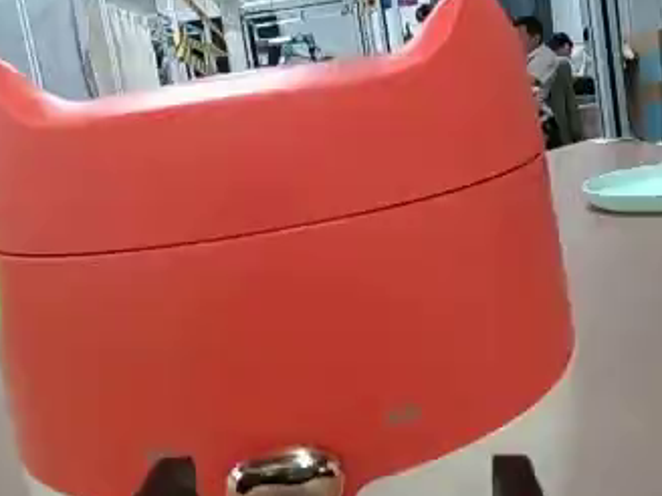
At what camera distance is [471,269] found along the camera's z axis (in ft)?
0.63

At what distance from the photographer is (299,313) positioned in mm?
177

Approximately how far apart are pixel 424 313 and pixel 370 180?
3.5 centimetres

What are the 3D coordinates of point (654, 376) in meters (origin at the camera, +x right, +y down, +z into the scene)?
(0.171, 0.068, 0.403)

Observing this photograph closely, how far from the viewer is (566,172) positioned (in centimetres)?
108.0

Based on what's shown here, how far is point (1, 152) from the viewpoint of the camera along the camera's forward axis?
190 mm

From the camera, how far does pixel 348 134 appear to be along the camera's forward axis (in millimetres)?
173

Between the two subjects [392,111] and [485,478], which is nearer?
[392,111]

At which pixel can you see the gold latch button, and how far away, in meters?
(287, 494), 0.180 meters

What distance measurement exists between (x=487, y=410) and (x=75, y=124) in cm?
12.0

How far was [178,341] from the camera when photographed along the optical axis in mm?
180

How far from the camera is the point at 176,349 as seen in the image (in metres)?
0.18

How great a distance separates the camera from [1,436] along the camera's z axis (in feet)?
1.58

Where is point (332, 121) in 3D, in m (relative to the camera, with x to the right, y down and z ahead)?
(0.000, -0.028, 0.171)

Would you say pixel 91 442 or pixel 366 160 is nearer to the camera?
pixel 366 160

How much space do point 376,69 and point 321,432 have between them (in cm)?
8.5

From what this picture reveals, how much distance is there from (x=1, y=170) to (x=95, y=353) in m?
0.05

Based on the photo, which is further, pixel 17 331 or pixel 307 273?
pixel 17 331
